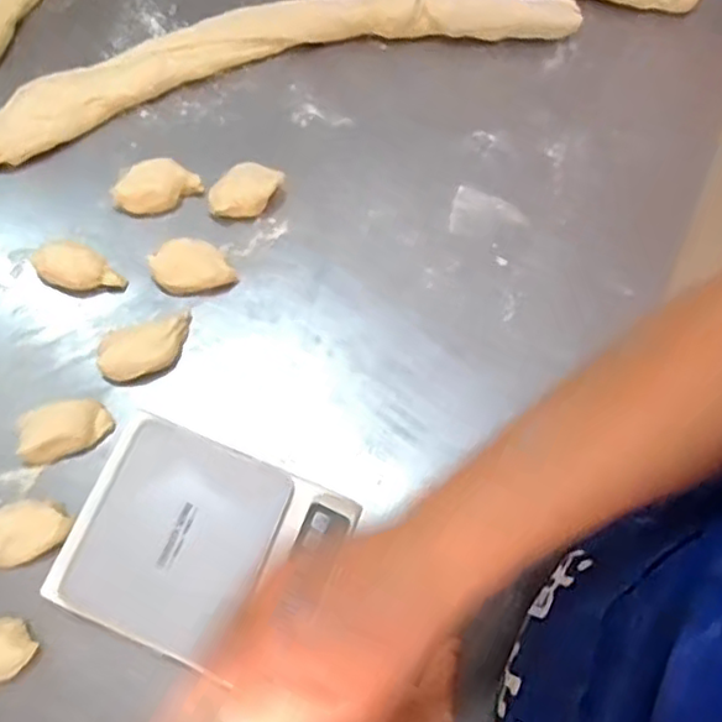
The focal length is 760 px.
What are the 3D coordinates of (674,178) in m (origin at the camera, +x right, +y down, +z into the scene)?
(0.278, -0.162, 0.686)

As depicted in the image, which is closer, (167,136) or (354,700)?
(354,700)

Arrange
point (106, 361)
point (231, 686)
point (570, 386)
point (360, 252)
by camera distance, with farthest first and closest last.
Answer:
point (360, 252), point (106, 361), point (570, 386), point (231, 686)

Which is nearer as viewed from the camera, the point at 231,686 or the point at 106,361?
the point at 231,686

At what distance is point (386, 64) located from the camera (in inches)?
27.87

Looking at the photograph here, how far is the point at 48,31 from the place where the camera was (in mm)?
699

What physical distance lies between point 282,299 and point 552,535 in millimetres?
326

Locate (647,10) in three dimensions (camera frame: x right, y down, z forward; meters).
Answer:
(0.286, -0.351, 0.765)

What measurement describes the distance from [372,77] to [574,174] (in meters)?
0.20

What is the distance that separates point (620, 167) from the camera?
69.1 cm

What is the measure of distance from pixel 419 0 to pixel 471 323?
311mm

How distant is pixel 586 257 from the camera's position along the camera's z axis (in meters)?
0.66

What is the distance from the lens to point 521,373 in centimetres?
63.4

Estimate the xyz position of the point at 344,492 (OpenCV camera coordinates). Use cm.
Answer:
(-1.3, 10.0, 58.2)

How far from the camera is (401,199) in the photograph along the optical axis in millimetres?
672

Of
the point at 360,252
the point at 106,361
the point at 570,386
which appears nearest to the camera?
the point at 570,386

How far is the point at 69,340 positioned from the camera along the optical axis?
0.61m

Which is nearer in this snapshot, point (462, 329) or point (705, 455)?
point (705, 455)

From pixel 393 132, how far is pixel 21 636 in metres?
0.51

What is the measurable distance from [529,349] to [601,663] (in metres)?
0.29

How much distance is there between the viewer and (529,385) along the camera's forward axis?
633 millimetres

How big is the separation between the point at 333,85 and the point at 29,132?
273mm

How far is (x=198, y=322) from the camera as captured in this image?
0.62 metres
